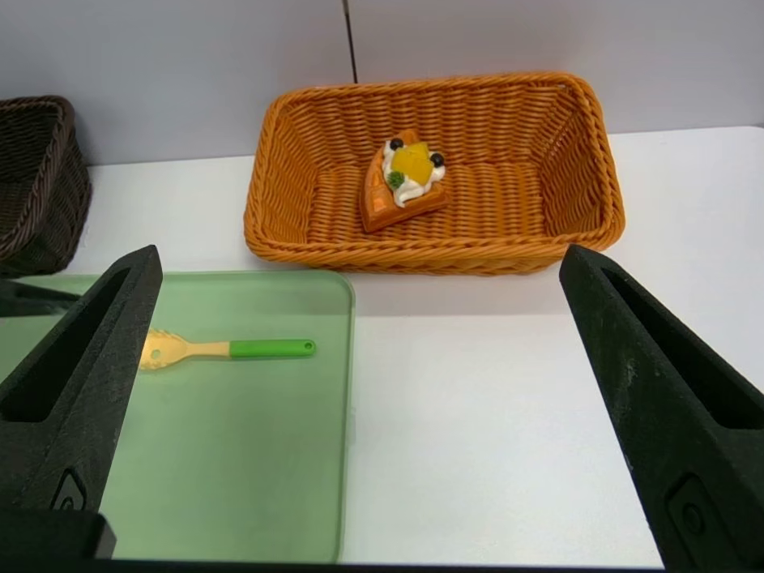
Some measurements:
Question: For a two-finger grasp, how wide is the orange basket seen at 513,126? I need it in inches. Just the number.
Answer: 7.1

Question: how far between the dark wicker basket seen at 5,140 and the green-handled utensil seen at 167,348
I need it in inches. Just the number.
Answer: 12.8

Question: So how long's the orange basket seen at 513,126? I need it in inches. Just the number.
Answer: 11.6

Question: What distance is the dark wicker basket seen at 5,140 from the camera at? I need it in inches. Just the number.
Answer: 23.1

